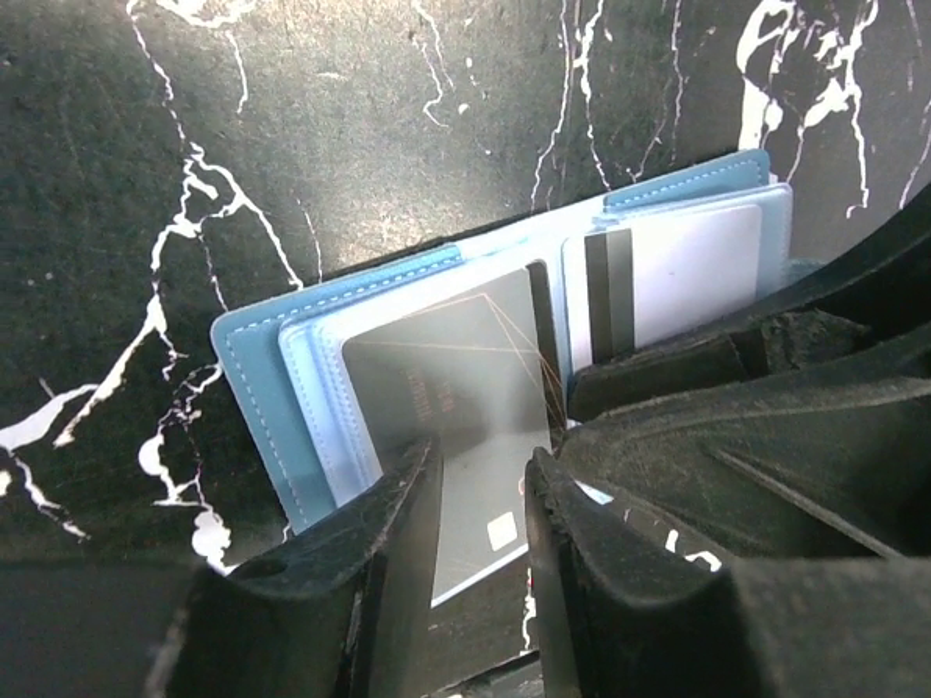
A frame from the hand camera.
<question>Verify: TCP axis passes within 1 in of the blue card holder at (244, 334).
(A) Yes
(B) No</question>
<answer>B</answer>
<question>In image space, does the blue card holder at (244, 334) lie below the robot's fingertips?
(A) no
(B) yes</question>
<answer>A</answer>
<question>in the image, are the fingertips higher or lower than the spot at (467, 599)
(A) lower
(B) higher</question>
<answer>B</answer>
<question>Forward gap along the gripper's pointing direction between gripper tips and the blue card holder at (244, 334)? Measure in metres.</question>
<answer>0.009 m.</answer>
